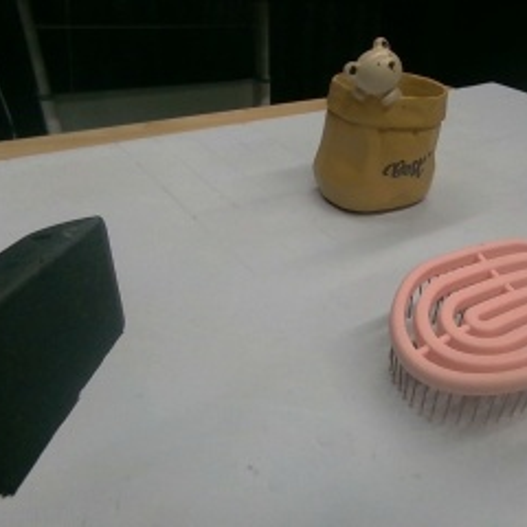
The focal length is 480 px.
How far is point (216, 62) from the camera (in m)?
1.73
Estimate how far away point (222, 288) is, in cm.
24.5
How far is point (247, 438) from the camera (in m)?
0.17
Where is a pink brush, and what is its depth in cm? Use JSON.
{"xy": [497, 345], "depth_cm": 17.8}
